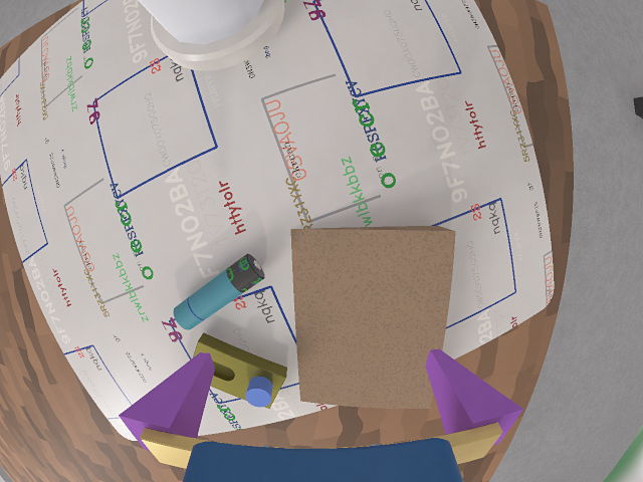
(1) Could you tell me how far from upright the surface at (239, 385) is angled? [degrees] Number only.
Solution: 90
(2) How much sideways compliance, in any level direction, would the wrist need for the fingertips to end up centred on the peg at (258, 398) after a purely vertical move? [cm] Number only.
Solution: 6.3
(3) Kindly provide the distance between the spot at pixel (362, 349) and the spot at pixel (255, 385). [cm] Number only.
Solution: 7.5
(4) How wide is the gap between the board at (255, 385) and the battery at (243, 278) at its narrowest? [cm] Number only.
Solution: 0.9
